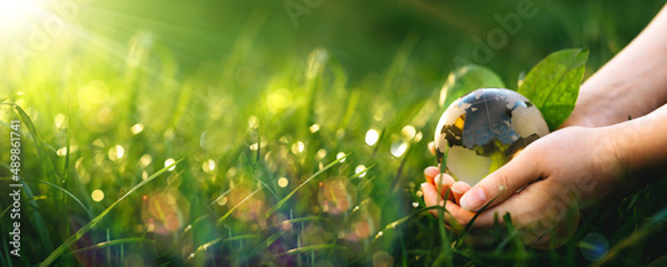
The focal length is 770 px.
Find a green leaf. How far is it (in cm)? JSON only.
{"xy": [555, 84], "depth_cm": 59.3}
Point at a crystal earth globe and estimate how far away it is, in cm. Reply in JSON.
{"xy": [486, 132], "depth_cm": 53.4}
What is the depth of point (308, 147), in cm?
65.9
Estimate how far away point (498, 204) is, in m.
0.518
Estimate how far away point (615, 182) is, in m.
0.511
